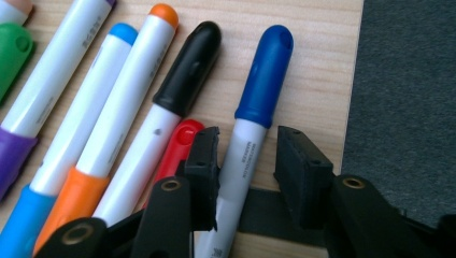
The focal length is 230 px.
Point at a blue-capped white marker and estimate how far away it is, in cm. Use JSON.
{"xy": [258, 108], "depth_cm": 10.2}
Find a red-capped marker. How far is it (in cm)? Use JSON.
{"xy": [179, 143], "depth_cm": 9.8}
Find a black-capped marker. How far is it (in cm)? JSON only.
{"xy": [188, 70], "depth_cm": 10.6}
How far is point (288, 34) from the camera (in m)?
0.104
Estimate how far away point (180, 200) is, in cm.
6.3
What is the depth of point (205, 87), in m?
0.120
